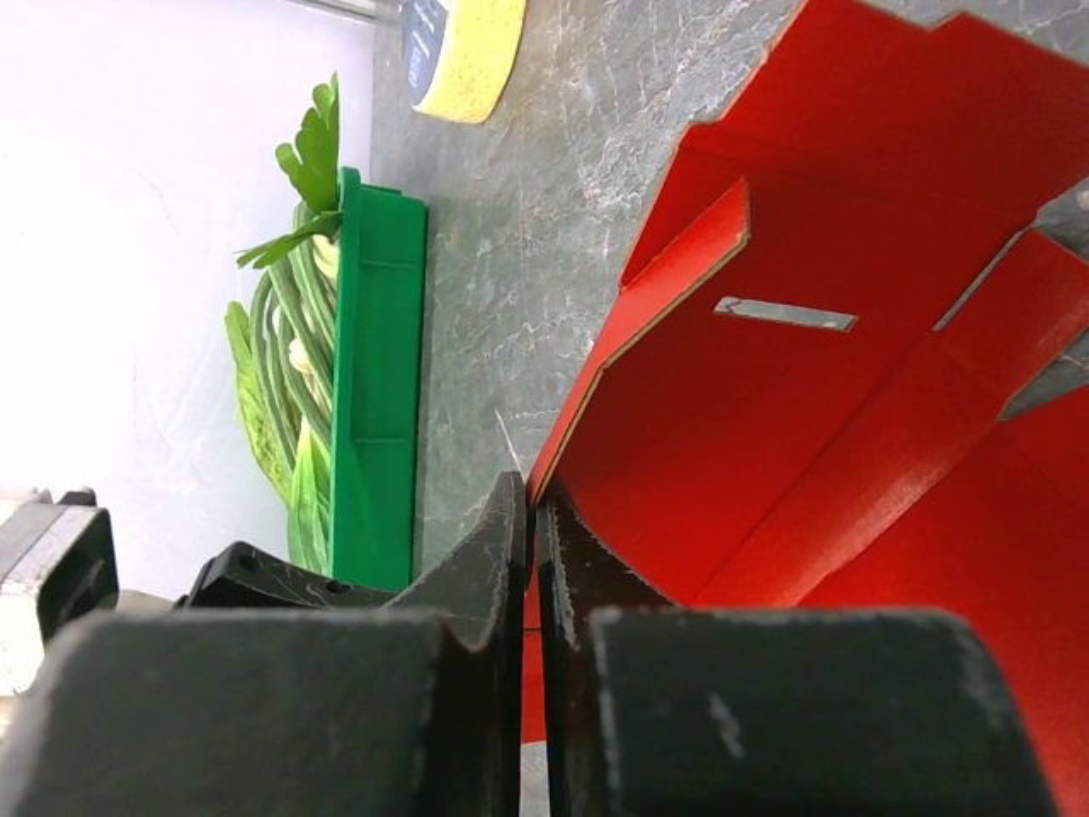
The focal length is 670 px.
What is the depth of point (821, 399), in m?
0.148
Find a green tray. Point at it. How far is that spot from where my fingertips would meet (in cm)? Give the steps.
Where the fingertips would meet: at (531, 491), depth: about 14.9 cm
Green tray: at (383, 228), depth: about 45.7 cm
Forward = object depth - fingertip depth = 45.7 - 14.9 = 30.8 cm
Right of the fingertips: about -10.7 cm
Down from the fingertips: about -14.3 cm
Straight-line distance = sqrt(forward^2 + right^2 + down^2) = sqrt(30.8^2 + (-10.7)^2 + (-14.3)^2) = 35.6 cm
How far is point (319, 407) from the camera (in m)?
0.487
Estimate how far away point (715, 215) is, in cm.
10.8
